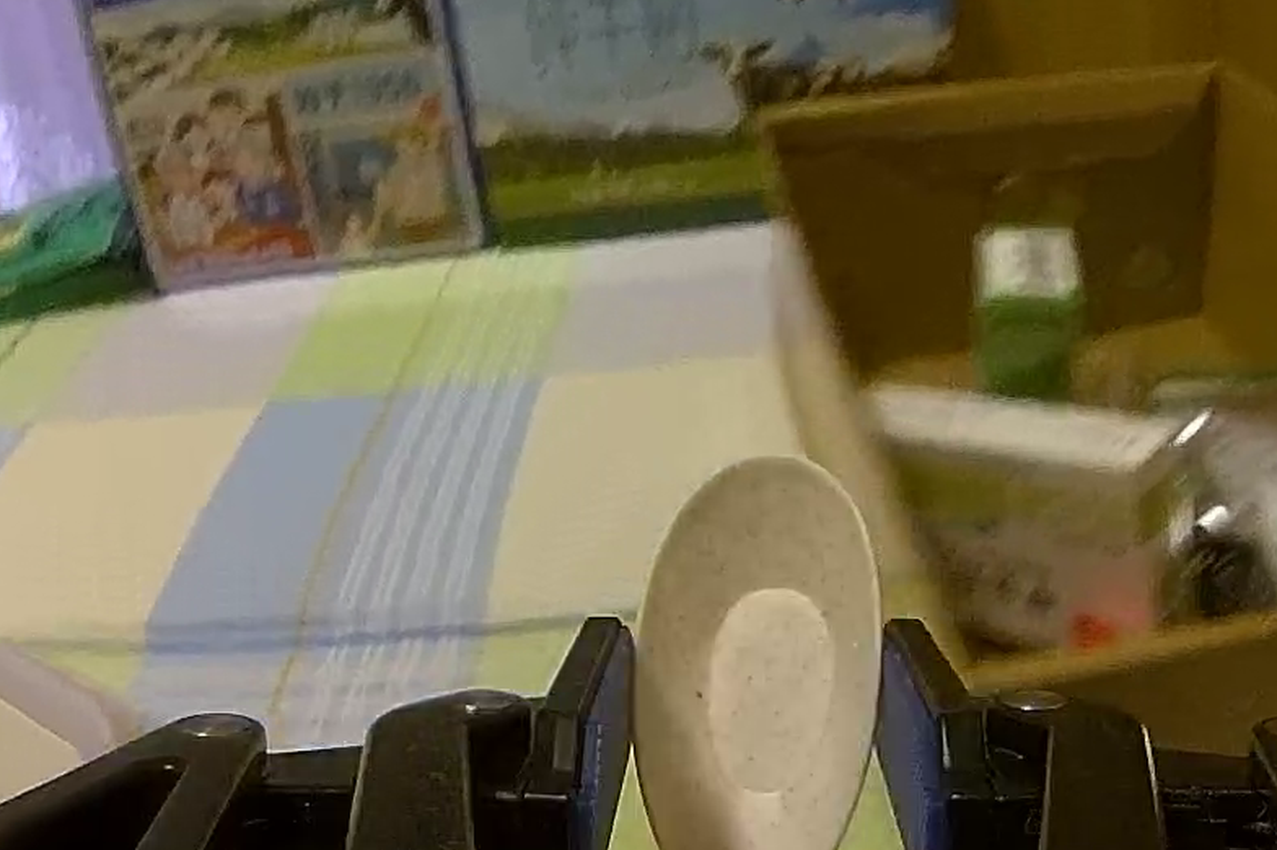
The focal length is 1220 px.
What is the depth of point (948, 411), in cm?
37.4
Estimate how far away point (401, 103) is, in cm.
66.5
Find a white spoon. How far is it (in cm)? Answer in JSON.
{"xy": [758, 629], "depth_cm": 15.1}
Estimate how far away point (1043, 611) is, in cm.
36.2
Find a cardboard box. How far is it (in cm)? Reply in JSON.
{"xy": [632, 20], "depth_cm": 64.8}
